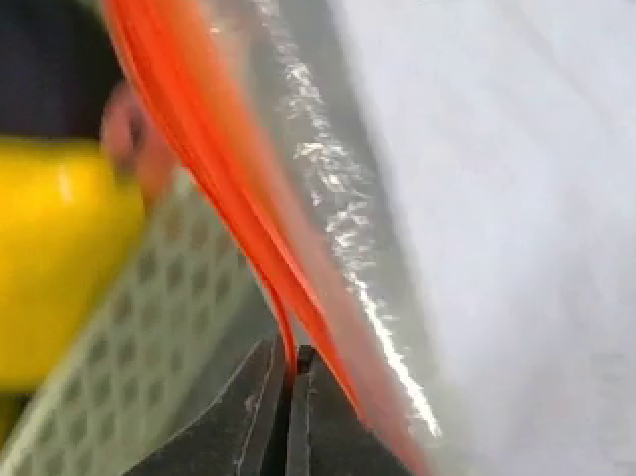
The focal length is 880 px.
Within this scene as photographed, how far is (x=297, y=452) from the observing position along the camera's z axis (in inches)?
3.73

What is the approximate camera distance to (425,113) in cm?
14.4

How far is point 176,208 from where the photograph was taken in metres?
0.26

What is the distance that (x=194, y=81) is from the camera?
0.14 meters

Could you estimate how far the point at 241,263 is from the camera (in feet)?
1.01

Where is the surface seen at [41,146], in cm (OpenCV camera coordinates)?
(-9.7, -3.2, 31.0)

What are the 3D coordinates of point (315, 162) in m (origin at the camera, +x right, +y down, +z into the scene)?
(0.000, -0.012, 0.137)

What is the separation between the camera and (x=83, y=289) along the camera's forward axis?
24.4 cm

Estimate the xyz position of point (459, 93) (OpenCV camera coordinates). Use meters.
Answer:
(0.024, -0.024, 0.148)

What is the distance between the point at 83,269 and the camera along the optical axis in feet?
0.78

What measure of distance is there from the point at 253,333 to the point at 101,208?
0.11 meters

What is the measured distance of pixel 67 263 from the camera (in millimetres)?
234

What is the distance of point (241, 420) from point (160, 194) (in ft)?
0.49

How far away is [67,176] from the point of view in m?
0.23
